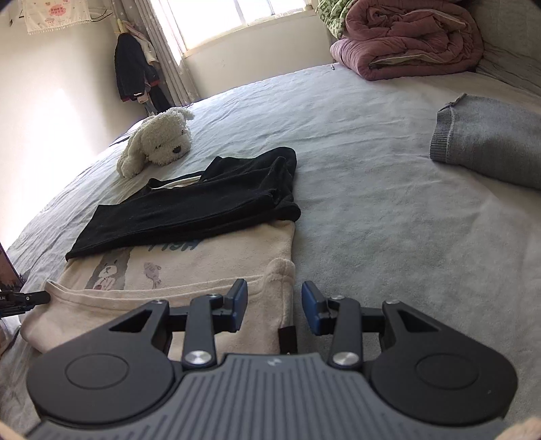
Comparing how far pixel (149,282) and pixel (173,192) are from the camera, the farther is pixel (173,192).
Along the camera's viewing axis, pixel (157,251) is 26.5cm out.
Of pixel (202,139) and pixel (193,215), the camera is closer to pixel (193,215).
